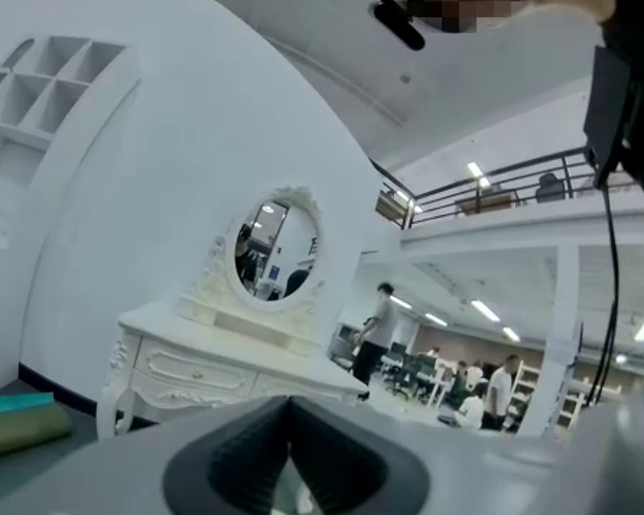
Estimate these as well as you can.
Query: Can you tell how far the surface at (407,219) is from the camera, in cm?
Result: 403
Query: What is the Euclidean distance between the surface at (407,219) and the surface at (321,104), in cm?
Result: 311
Query: How far back from the lens is the surface at (100,378), in cm?
Result: 63
Query: From the viewpoint of this shot, is the surface at (418,116) under 290 centimeters away? True or false?
Result: false
Query: Estimate the distance between the camera and the surface at (266,244). (in cm)
Result: 113
Query: Which is nearest the camera out of the surface at (321,104) and the surface at (426,400)?
Result: surface at (321,104)
